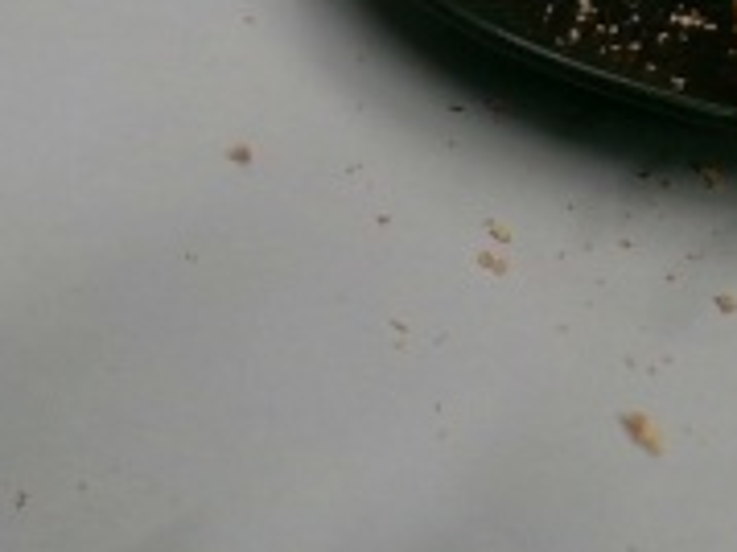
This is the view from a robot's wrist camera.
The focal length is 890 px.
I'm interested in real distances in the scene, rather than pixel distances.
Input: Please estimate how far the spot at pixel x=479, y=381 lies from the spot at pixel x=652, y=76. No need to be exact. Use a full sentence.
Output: The vector from the spot at pixel x=479, y=381 to the spot at pixel x=652, y=76 has a length of 0.07 metres.
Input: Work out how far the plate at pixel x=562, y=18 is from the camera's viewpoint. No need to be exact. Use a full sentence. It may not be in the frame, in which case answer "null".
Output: From where the picture was taken, the plate at pixel x=562, y=18 is about 0.20 metres away.
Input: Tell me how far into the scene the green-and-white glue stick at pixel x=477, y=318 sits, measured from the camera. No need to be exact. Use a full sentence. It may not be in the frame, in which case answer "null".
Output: null
